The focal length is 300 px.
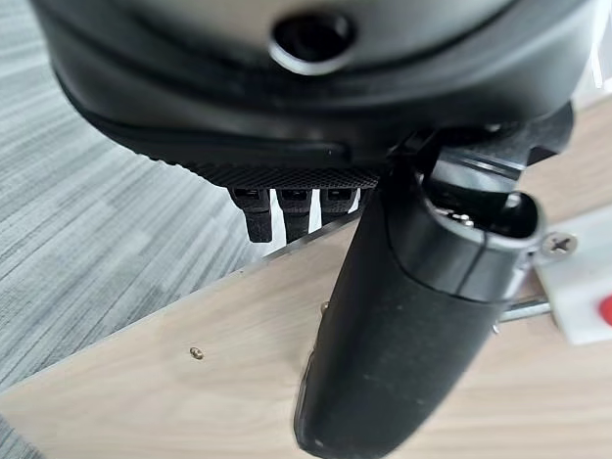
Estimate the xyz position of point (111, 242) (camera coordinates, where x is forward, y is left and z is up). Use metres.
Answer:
(0.748, 0.473, -0.033)

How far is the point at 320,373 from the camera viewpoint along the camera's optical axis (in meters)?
0.07

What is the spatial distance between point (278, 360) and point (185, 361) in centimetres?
6.2

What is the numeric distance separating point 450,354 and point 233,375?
0.14 metres

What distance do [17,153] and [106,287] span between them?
347 mm

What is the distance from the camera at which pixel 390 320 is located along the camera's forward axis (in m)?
0.06

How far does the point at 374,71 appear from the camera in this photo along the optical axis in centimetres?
4.7

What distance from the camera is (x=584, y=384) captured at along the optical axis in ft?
0.40

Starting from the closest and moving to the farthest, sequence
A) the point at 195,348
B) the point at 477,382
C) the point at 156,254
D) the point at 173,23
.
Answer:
1. the point at 173,23
2. the point at 477,382
3. the point at 195,348
4. the point at 156,254

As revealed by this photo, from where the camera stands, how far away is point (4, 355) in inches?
20.83

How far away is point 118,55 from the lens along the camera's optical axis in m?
0.05

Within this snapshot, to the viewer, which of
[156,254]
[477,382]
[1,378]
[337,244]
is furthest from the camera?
[156,254]

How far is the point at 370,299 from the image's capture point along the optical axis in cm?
6.1

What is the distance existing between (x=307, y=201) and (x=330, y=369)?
0.08 meters

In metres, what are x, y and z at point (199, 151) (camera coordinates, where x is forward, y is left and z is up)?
(0.066, 0.023, 0.017)

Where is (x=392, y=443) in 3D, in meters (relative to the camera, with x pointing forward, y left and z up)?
(0.075, -0.023, -0.057)

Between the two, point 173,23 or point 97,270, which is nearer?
point 173,23

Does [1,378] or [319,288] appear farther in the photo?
[1,378]

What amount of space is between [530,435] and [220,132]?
0.655 feet

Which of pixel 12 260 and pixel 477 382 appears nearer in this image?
pixel 477 382

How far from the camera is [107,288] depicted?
0.70 m

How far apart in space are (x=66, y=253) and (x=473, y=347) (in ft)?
2.71

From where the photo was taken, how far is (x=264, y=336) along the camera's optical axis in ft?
0.48
